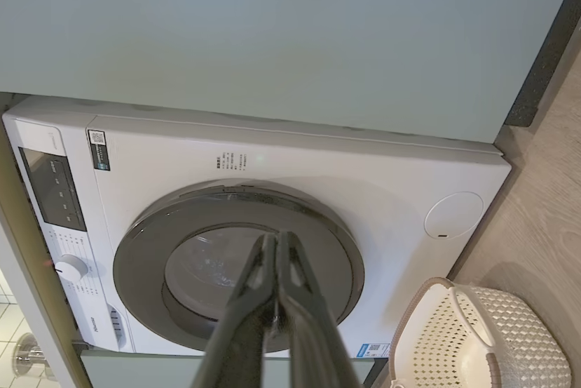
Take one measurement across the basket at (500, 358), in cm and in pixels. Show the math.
Physical span ≈ 32.1 cm
Endpoints: (390, 357), (566, 359)
Apparent span = √((566 - 390)² + (359 - 357)²) = 176 px
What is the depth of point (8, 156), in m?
0.555
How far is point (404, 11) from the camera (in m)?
0.448
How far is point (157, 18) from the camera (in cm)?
43.2
